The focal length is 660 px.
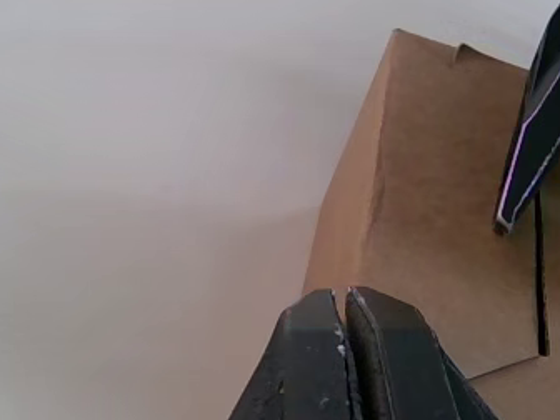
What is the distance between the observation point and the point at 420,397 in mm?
65

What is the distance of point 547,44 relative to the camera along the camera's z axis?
134mm

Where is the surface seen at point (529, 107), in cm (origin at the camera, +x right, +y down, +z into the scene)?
(4.8, -2.0, 12.8)

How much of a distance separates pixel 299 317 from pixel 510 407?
36mm

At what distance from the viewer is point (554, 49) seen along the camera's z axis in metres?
0.133

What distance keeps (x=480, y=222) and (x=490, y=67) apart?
0.156 feet

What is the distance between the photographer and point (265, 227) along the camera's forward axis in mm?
189

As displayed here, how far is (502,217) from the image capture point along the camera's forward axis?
0.118 metres

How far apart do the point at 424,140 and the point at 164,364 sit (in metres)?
0.079

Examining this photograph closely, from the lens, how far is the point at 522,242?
0.118m

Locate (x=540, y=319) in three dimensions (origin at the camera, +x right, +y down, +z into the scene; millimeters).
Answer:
(42, 18, 104)

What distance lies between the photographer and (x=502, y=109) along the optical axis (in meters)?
0.139

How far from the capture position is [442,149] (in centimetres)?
12.7

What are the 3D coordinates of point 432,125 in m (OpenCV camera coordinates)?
(0.030, -0.016, 0.131)

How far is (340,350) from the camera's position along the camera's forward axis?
0.239 ft
